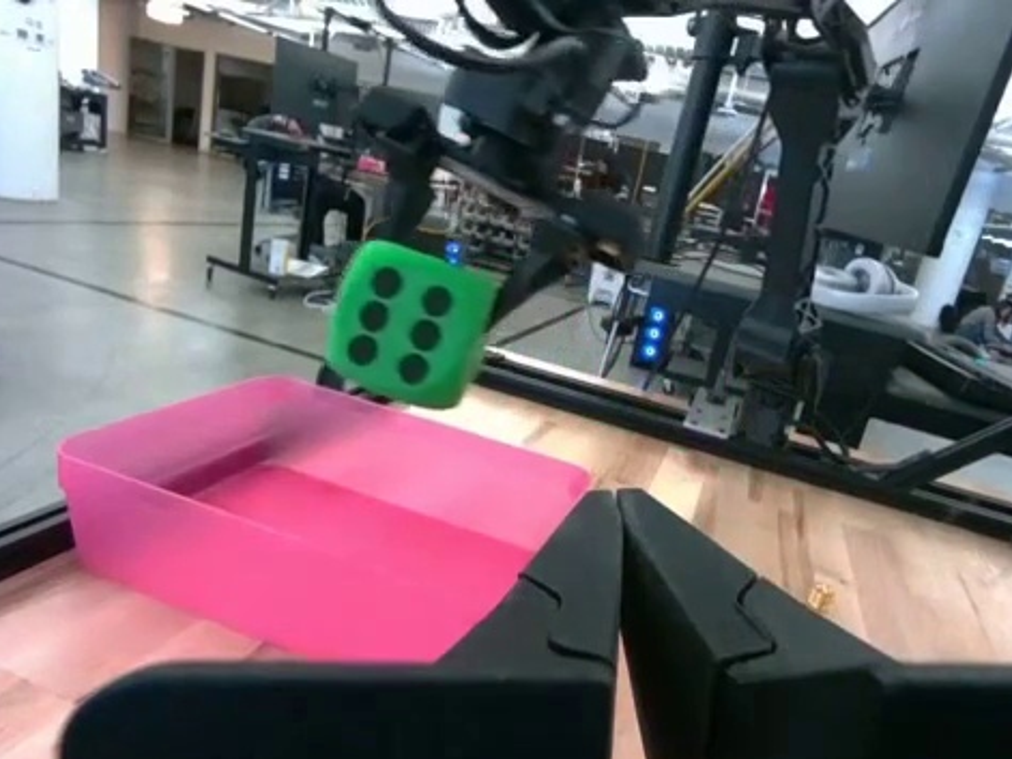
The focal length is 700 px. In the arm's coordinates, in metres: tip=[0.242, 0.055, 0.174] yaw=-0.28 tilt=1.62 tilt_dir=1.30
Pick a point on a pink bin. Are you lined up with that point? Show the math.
Pink bin: pixel (329, 523)
Where the gripper would land if it went straight down: below the image
Offset right in the image: about -0.124 m
Offset up in the image: about 0.316 m
Image right, in the arm's axes = (cos(yaw), sin(yaw)) = (cos(-0.28), sin(-0.28)) = (0.961, -0.276)
Image up, in the arm's axes = (-sin(yaw), cos(yaw)) = (0.276, 0.961)
Move = offset right * image right + offset up * image up = -0.124 * (0.961, -0.276) + 0.316 * (0.276, 0.961) = (-0.032, 0.338) m
Target = tip + move = (0.242, 0.055) + (-0.032, 0.338) = (0.210, 0.393) m
Distance to move = sqrt((-0.032)^2 + 0.338^2) = 0.340 m
Lined up (within 0.02 m)? 0.340 >= 0.02, so no
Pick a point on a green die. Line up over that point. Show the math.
Green die: pixel (407, 332)
Where the gripper would land if it went straight down: below the image
Offset right in the image: about -0.082 m
Offset up in the image: about 0.272 m
Image right, in the arm's axes = (cos(yaw), sin(yaw)) = (cos(-0.28), sin(-0.28)) = (0.961, -0.276)
Image up, in the arm's axes = (-sin(yaw), cos(yaw)) = (0.276, 0.961)
Move = offset right * image right + offset up * image up = -0.082 * (0.961, -0.276) + 0.272 * (0.276, 0.961) = (-0.004, 0.284) m
Target = tip + move = (0.242, 0.055) + (-0.004, 0.284) = (0.238, 0.339) m
Distance to move = sqrt((-0.004)^2 + 0.284^2) = 0.284 m
Lined up to begin with (within 0.02 m)? 0.284 >= 0.02, so no
